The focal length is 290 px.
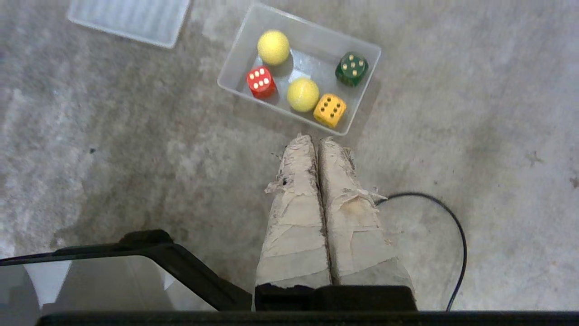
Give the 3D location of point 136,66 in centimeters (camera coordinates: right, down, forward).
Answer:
(-35.5, -22.7, 66.9)

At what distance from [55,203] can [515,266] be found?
1000 mm

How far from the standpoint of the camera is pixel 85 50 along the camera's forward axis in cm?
68.4

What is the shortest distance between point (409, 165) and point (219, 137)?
40.8 centimetres

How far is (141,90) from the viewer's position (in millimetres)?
663

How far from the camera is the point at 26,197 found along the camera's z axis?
67.3 cm

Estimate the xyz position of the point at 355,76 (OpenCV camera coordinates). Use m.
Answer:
(0.127, -0.173, 0.566)

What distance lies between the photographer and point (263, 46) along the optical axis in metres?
0.58

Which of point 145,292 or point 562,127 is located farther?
point 562,127

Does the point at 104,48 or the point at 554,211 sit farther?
the point at 104,48

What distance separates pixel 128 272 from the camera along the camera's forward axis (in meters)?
0.37

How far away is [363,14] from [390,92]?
18.2 cm

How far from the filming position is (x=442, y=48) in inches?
24.04

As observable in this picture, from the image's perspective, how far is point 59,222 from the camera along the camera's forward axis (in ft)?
2.17

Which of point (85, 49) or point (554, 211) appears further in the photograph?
point (85, 49)

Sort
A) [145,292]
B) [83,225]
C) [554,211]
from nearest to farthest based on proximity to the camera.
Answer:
[145,292] → [554,211] → [83,225]

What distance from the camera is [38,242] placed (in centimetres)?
66.3

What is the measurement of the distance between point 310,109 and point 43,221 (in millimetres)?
659

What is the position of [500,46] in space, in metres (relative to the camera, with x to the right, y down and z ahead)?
(0.441, -0.249, 0.603)

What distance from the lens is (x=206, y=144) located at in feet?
2.10

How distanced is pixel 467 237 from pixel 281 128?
440 mm

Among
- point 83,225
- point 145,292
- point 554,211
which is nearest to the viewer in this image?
point 145,292

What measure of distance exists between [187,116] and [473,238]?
2.153ft
